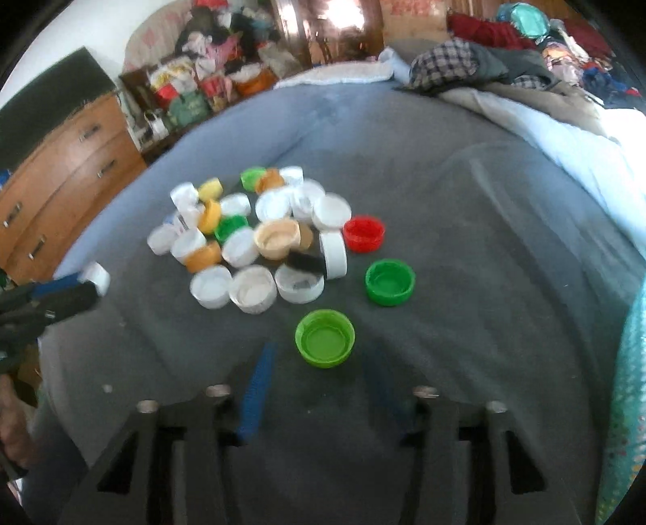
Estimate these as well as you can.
As far as I can tell, point column 366, row 334 is thirteen centimetres from the camera.
Looking through the camera, point column 200, row 106 is about one hundred one centimetres away.
Point column 344, row 211 lies at a distance from the light-green cap located at column 325, row 338 of about eleven centimetres.
The camera depth at the light-green cap located at column 325, row 338 is thirteen centimetres.
